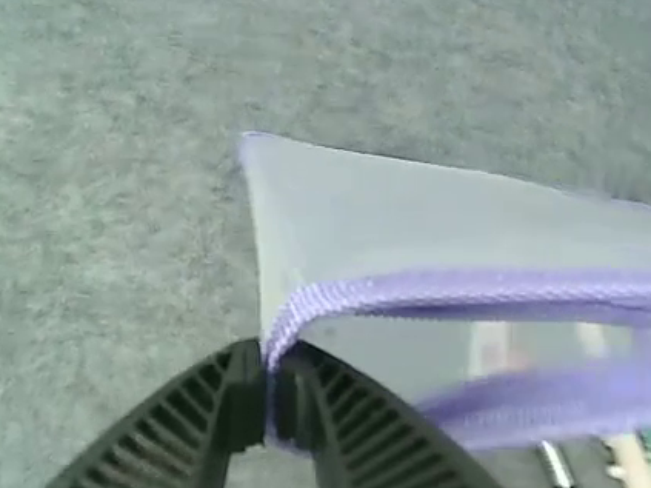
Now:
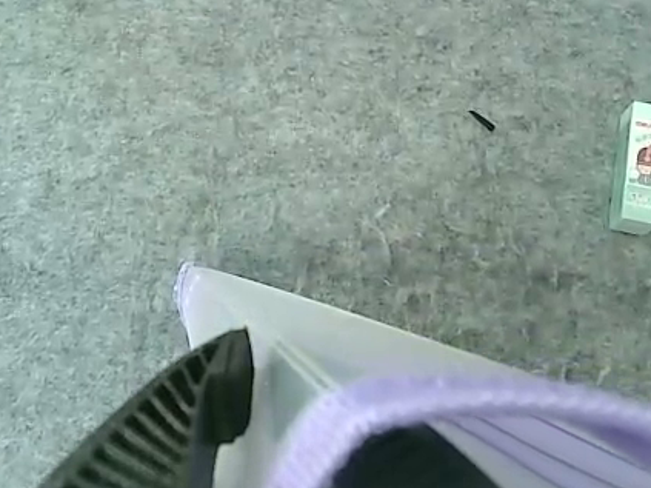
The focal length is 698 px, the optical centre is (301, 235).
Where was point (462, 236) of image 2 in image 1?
hidden
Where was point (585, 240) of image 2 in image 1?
hidden
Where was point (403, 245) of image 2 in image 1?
hidden
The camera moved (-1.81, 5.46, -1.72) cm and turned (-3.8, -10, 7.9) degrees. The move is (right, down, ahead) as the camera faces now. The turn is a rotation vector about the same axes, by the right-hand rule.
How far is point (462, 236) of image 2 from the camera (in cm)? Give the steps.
Match in image 1: hidden, so can't triangulate
Estimated depth ≈ 29.4 cm
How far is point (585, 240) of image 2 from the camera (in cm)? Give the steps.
Match in image 1: hidden, so can't triangulate
Estimated depth ≈ 29.6 cm
